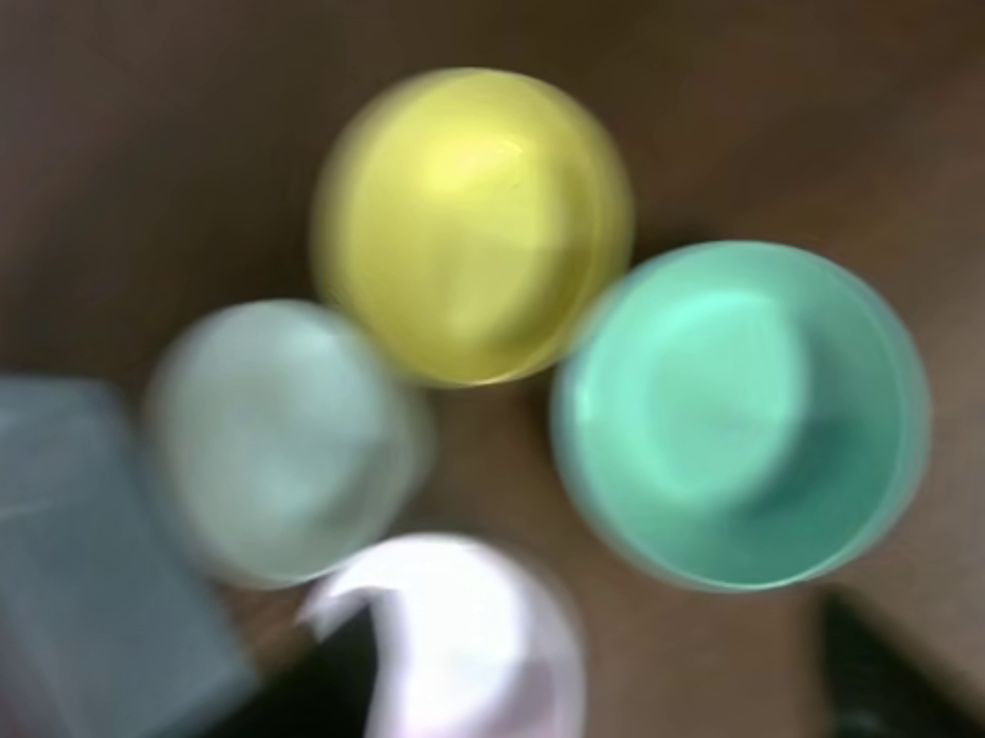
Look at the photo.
approach-axis distance from fingertips to the yellow bowl located at (472, 223)	228 millimeters.
lateral correction for the green bowl located at (742, 395)	Right.
the green bowl located at (742, 395) approach depth from the gripper tips	170 millimeters.
the yellow bowl located at (472, 223) side relative to gripper (left/right)	Left.
wrist image vertical delta from the gripper's centerline to the yellow bowl located at (472, 223)	Up 7 millimeters.
